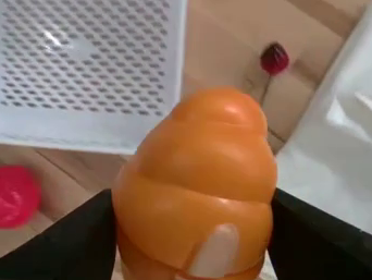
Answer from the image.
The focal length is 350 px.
Q: What's the distance from my viewpoint to the orange toy at (x=196, y=214)?
A: I'd say 81mm.
